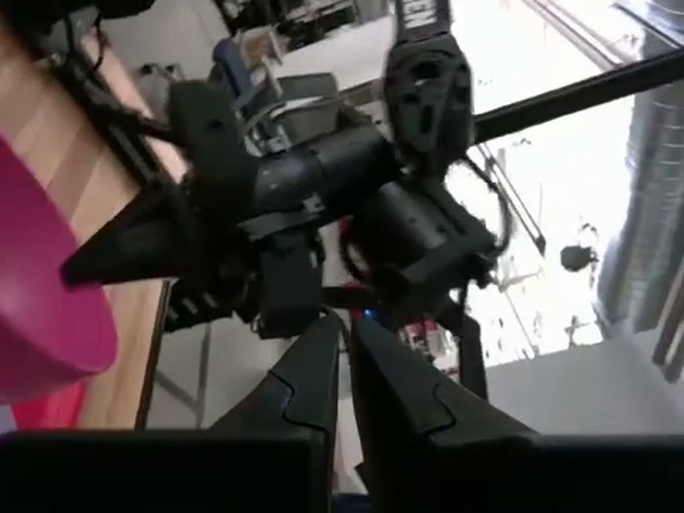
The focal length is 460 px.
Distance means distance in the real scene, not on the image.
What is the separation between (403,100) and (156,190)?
16.0cm

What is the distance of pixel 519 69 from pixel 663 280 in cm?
200.5

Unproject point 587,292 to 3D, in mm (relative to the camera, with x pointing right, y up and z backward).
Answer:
(1923, -287, -3763)

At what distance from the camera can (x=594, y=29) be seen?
349.4 cm

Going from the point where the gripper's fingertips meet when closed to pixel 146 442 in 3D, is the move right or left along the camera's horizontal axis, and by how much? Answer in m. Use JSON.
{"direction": "left", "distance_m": 0.017}

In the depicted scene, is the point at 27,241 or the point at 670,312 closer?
the point at 27,241

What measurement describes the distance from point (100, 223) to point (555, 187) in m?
4.040

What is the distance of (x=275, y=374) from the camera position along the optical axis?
74 millimetres

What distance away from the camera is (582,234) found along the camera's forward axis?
3.871 metres

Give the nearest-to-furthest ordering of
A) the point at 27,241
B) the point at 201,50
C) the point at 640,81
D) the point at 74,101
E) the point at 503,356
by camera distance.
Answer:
1. the point at 27,241
2. the point at 74,101
3. the point at 640,81
4. the point at 201,50
5. the point at 503,356

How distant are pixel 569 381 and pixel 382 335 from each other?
387.7 cm

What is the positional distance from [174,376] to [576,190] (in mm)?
3360

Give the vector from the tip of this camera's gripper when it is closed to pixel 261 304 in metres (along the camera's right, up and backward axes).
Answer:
(-0.049, -0.008, -0.157)

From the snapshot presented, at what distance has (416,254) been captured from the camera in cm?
26.4

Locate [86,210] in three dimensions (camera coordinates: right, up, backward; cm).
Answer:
(-31.4, 5.7, -54.3)

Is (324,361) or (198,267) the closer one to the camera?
(324,361)

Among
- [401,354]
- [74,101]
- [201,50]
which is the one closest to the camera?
[401,354]

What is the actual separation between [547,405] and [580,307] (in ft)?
2.731

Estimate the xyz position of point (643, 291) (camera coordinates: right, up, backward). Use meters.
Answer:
(2.074, -0.243, -3.329)

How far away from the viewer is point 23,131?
18.60 inches

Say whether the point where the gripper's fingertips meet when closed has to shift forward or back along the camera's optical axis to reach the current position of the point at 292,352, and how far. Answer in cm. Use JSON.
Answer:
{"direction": "back", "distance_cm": 2.6}

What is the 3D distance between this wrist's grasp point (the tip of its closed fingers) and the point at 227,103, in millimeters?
149

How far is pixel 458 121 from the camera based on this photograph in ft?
0.977

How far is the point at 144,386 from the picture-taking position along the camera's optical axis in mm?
559

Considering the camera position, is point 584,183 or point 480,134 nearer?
point 480,134

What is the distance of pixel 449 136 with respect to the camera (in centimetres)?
29.9

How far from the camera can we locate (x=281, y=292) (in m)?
0.268
